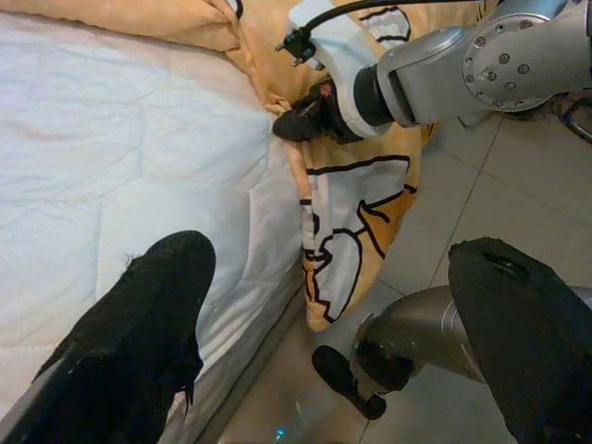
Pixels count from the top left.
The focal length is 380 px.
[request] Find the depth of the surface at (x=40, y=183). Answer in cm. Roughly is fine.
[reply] 30 cm
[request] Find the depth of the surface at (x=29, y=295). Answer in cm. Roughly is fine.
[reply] 26 cm
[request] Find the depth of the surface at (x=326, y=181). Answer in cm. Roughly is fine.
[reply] 39 cm
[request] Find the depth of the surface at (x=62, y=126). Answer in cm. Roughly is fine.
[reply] 33 cm
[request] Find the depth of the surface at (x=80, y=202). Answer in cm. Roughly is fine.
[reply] 29 cm
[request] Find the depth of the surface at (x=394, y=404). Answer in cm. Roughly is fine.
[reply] 83 cm
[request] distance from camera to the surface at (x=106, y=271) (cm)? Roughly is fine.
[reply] 28 cm
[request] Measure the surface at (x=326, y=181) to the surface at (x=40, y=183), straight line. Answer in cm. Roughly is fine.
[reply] 25 cm
